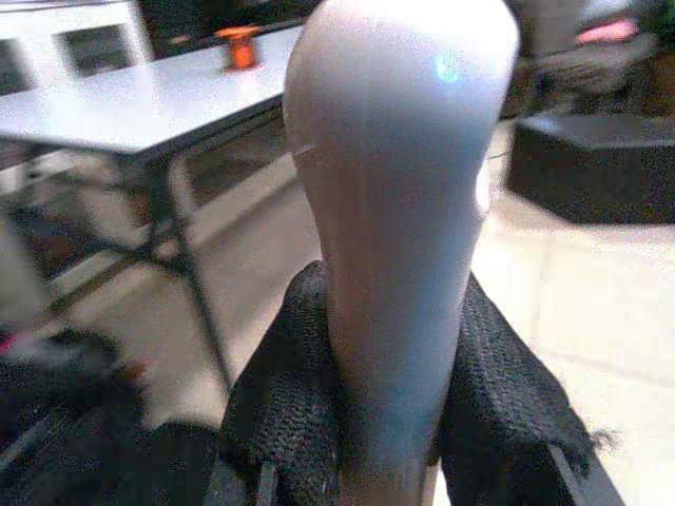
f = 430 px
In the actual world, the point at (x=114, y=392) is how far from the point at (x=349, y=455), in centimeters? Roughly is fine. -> Roughly 99 cm.
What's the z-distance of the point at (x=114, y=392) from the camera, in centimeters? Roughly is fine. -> The depth is 90 cm.
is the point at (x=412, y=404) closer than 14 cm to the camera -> Yes.
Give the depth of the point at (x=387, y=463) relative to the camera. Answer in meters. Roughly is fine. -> Depth: 0.07 m.
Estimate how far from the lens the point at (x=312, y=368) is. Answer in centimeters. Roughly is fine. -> Around 6 cm.
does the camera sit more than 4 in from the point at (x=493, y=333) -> No.
